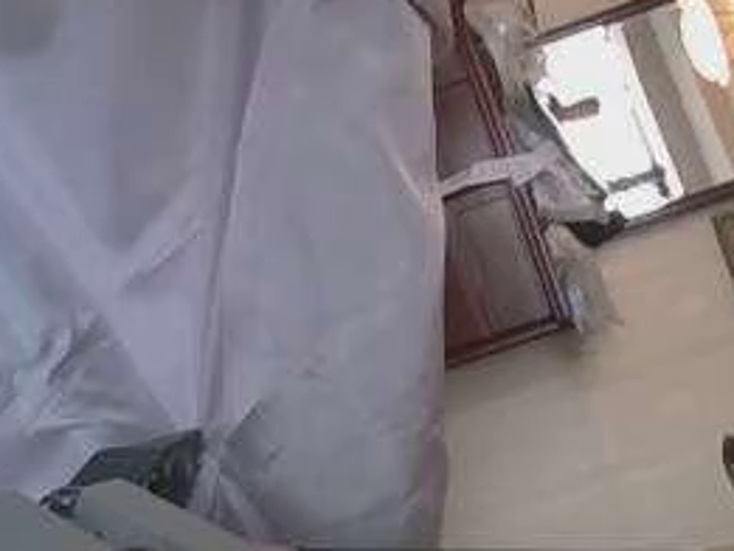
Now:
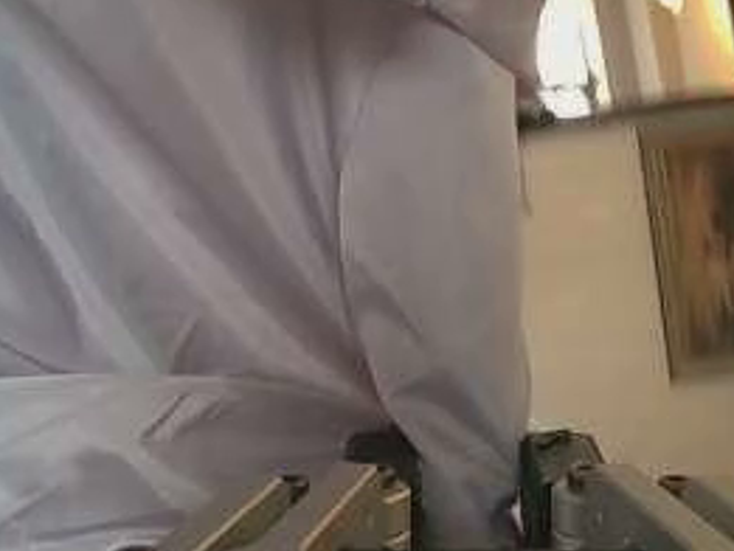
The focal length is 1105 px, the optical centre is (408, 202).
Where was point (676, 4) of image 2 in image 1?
[726, 83]
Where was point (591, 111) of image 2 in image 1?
[664, 203]
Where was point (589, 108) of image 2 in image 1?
[661, 201]
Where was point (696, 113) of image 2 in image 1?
out of view
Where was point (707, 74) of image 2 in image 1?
out of view
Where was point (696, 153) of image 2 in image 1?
out of view
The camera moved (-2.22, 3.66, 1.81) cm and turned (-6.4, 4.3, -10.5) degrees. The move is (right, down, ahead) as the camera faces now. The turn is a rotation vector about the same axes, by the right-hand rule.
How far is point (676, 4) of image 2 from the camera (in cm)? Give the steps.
In image 1: (726, 83)
Lens distortion: small
Corrected for the turn = (726, 83) rotated by (6.4, -4.3, 10.5) degrees = (670, 13)
Disparity in y = 13 - 4 = 9 px, too small to triangulate
Estimated depth ≈ 352.2 cm
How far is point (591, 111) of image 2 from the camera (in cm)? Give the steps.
In image 1: (664, 203)
Lens distortion: small
Corrected for the turn = (664, 203) rotated by (6.4, -4.3, 10.5) degrees = (586, 119)
Disparity in y = 119 - 111 = 8 px, too small to triangulate
Estimated depth ≈ 352.3 cm
